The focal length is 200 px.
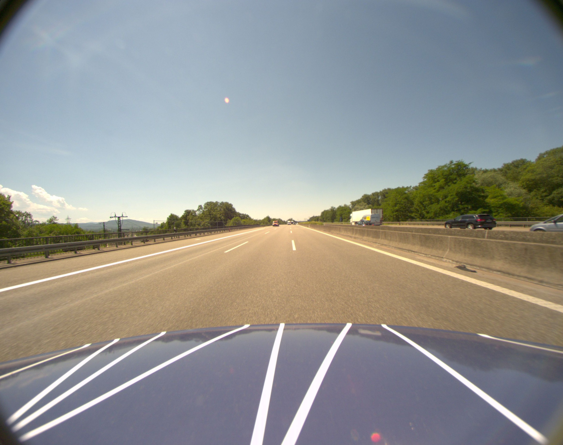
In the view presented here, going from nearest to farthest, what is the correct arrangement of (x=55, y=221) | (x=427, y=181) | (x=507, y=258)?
1. (x=507, y=258)
2. (x=427, y=181)
3. (x=55, y=221)

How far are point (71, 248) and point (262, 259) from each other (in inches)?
422

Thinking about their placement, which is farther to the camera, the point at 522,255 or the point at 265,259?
the point at 265,259

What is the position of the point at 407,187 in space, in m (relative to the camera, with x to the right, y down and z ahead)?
(34.89, -10.29, 55.37)

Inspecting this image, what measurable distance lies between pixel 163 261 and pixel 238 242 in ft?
26.7

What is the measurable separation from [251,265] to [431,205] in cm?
5292

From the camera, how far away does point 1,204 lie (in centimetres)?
2863

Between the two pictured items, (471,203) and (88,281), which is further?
(471,203)

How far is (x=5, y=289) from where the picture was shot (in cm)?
554

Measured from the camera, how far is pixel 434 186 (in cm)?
4678

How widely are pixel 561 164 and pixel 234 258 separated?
91182mm

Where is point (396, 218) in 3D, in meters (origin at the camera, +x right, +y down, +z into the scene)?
(31.66, -1.87, 55.13)

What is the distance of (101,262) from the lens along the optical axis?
9366 millimetres

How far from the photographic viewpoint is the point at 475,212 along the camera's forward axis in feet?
117

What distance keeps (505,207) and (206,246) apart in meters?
49.6

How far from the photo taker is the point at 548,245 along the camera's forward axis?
6687 mm

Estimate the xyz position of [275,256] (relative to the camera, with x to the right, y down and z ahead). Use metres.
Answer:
(-0.35, 1.55, 9.67)

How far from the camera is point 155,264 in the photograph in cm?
845

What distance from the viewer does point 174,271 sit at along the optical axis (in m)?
7.15

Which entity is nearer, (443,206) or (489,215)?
(489,215)

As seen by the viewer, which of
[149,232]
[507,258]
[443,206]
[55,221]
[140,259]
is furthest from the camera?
[55,221]

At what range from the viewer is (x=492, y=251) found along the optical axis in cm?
537

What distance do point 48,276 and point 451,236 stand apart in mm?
17758
